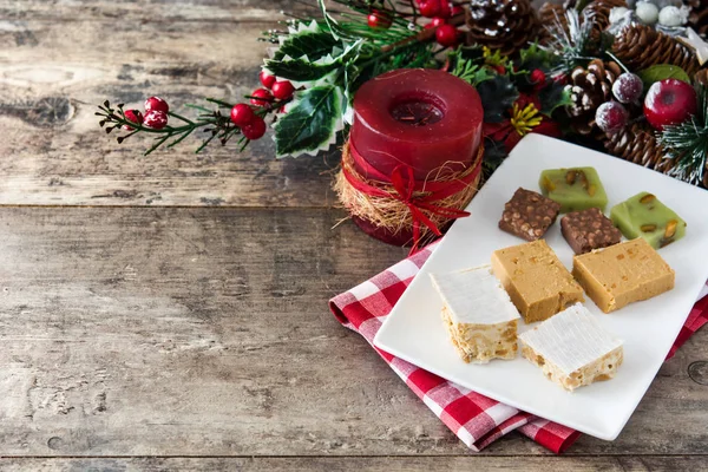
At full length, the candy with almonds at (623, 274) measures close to 52 mm.
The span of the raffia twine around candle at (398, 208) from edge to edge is 76 mm.
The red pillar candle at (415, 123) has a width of 73 mm.
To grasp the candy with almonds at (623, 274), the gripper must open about 33 mm.
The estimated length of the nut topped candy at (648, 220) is 43 mm.
